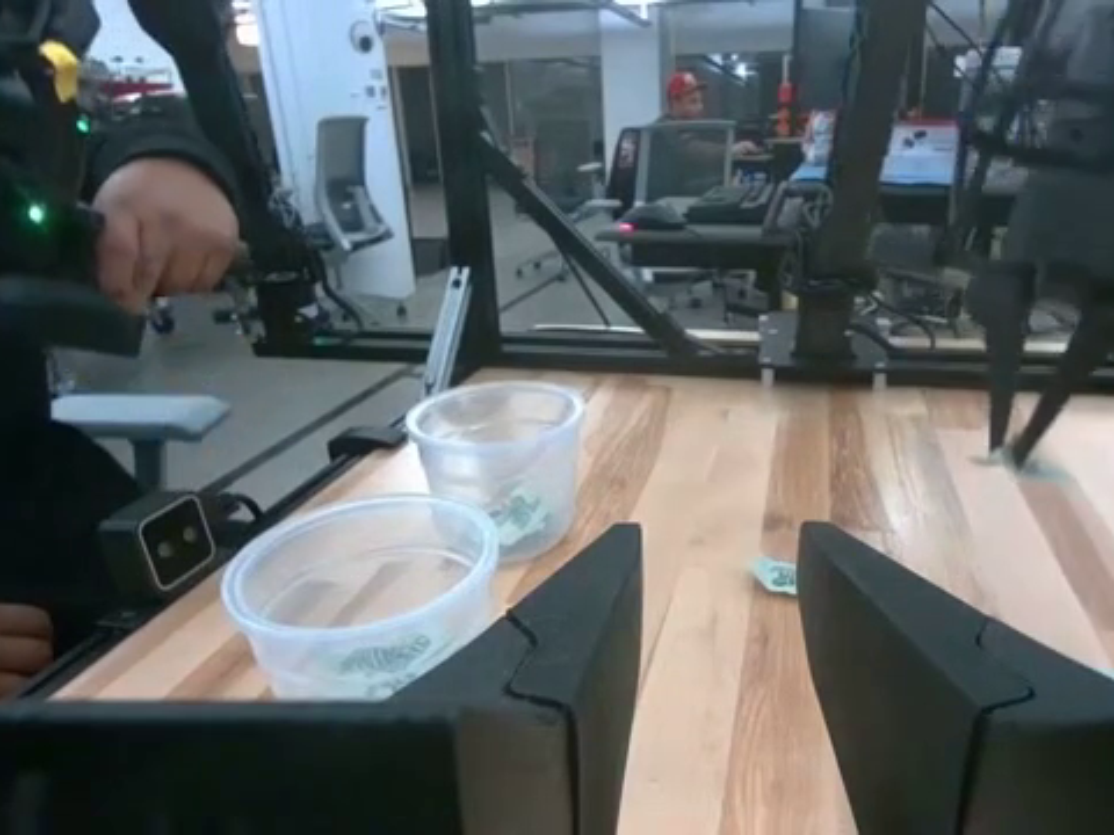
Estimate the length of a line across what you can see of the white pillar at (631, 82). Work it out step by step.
Physical size ≈ 32.4 cm
Edge pixels: (601, 83), (664, 81)
Size in pixels = √((664 − 601)² + (83 − 81)²) = 63 px
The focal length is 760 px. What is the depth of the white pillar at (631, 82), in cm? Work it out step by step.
Distance from the camera = focal length × physical size ÷ size in pixels = 760 × 32.4 ÷ 63 = 390.9 cm
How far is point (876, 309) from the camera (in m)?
0.771
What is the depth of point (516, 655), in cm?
6.7
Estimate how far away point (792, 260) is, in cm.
72.4
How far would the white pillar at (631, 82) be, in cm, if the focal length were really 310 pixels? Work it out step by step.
Distance from the camera = focal length × physical size ÷ size in pixels = 310 × 32.4 ÷ 63 = 159.4 cm
